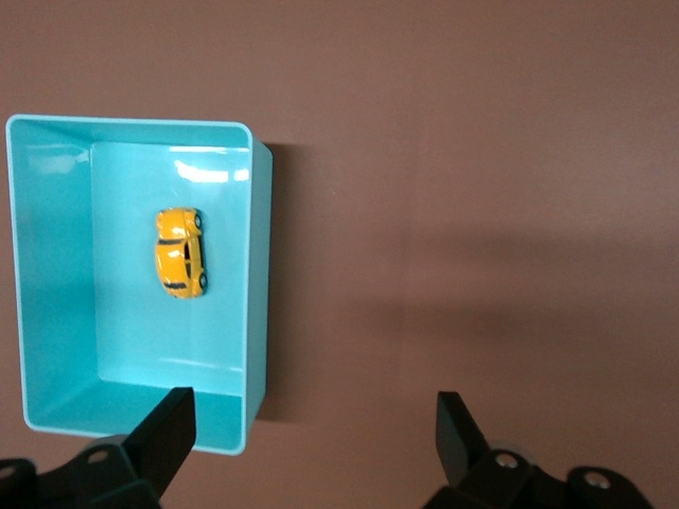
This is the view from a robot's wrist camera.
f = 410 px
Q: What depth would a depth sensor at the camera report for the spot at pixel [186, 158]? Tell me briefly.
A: 473 millimetres, roughly.
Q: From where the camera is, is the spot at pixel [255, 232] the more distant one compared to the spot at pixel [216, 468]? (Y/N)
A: N
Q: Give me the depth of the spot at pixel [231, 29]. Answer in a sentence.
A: That's 446 millimetres.
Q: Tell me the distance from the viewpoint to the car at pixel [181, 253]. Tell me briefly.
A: Roughly 451 millimetres from the viewpoint.
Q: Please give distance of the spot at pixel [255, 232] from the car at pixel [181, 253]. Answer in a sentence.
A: That's roughly 108 millimetres.
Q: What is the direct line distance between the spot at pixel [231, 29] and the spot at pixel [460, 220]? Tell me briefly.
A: approx 326 millimetres
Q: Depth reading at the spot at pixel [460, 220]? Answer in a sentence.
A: The spot at pixel [460, 220] sits about 450 millimetres away.
